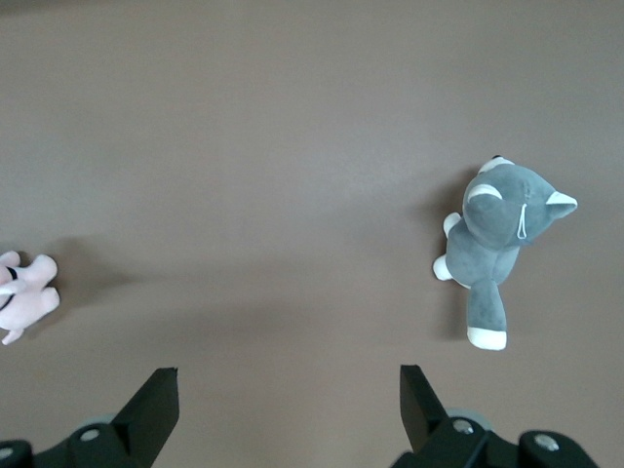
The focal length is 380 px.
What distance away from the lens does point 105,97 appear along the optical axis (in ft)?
1.993

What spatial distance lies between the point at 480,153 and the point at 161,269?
1.850 feet

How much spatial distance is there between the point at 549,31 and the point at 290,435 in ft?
2.636

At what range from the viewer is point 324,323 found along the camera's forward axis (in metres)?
0.638

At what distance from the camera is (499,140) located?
621 millimetres

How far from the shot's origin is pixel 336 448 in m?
0.654

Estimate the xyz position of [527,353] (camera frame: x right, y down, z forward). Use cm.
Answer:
(36.9, 20.4, 64.6)

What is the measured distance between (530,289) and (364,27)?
517mm

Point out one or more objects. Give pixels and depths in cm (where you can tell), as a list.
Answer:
- husky (499, 245): 51.1 cm
- pale plush (24, 295)

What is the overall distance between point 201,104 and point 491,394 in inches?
27.36

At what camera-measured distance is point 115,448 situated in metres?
0.098

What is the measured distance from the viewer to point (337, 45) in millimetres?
608

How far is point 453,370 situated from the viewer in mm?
647

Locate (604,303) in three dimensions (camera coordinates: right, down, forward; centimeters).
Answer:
(49.7, 11.7, 64.1)

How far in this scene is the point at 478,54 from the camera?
61.1 centimetres
